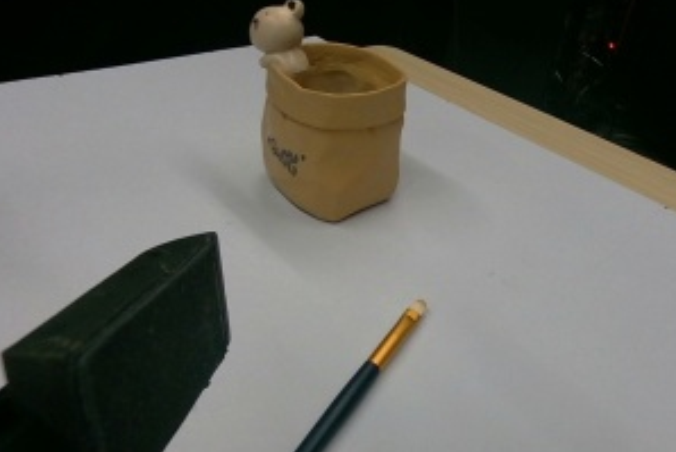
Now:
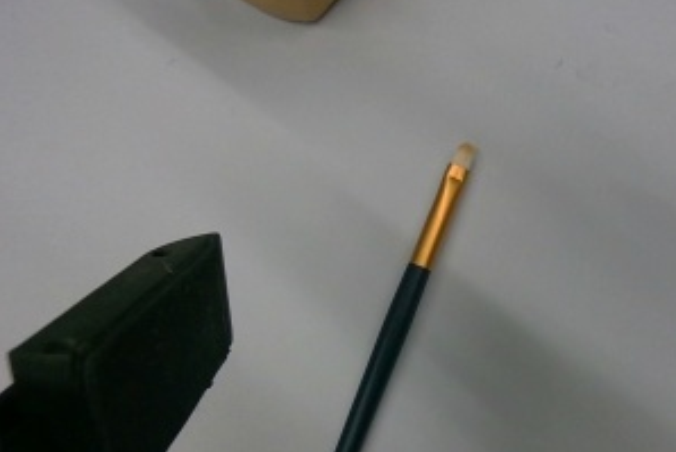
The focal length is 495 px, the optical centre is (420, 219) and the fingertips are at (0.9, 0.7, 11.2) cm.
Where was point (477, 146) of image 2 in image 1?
[428, 305]
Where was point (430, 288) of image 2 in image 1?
[380, 381]
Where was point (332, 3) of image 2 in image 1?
[350, 214]
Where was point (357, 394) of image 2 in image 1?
[308, 435]
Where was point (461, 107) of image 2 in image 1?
[421, 283]
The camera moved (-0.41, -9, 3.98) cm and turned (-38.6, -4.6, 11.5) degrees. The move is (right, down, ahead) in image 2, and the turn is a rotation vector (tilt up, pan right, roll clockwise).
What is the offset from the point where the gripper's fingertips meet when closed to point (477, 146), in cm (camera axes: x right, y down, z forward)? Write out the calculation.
Same point in image 1: (428, 305)
Lens distortion: small
Without the rotation = (428, 305) rotated by (38.6, 4.6, -11.5) degrees = (454, -59)
Shift in y = -59 - 146 = -205 px
Pixels from centre = -59 - 219 = -278 px
Depth = (focal length * move down - pixels from centre * move ahead) / shift = (495 * (-9) - (-278) * 3.98) / (-205) = (-4455 - (-1106.44)) / (-205) = -3348.56 / (-205) = 16.3 cm
Right of the camera = (x - centre x) * depth / focal length = (477 - 420) * 16.3 / 495 = 1.9 cm
Down from the camera = (y - centre y) * depth / focal length = (146 - 219) * 16.3 / 495 = -2.4 cm
From the fingertips = (right, down, depth) - fingertips = (1.9, -2.4, 16.3) - (0.9, 0.7, 11.2) = (1.0, -3.1, 5.1) cm
Is that point where the fingertips would close? no
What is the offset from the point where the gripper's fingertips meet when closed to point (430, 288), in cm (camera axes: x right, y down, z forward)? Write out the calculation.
Same point in image 1: (380, 381)
Lens distortion: small
Without the rotation = (380, 381) rotated by (38.6, 4.6, -11.5) degrees = (419, 37)
Shift in y = 37 - 288 = -251 px
Pixels from centre = 37 - 219 = -182 px
Depth = (focal length * move down - pixels from centre * move ahead) / shift = (495 * (-9) - (-182) * 3.98) / (-251) = (-4455 - (-724.36)) / (-251) = -3730.64 / (-251) = 14.9 cm
Right of the camera = (x - centre x) * depth / focal length = (430 - 420) * 14.9 / 495 = 0.3 cm
Down from the camera = (y - centre y) * depth / focal length = (288 - 219) * 14.9 / 495 = 2.1 cm
From the fingertips = (right, down, depth) - fingertips = (0.3, 2.1, 14.9) - (0.9, 0.7, 11.2) = (-0.6, 1.4, 3.7) cm
Is that point where the fingertips would close? no
